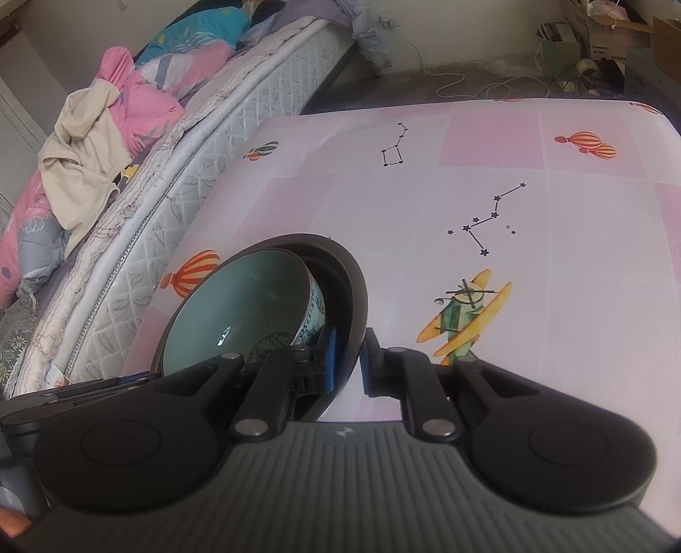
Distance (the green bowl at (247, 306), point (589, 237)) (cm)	24.1
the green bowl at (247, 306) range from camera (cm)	20.1
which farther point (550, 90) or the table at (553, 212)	point (550, 90)
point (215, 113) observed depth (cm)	67.6
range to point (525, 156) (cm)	23.8
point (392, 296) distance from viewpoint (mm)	218
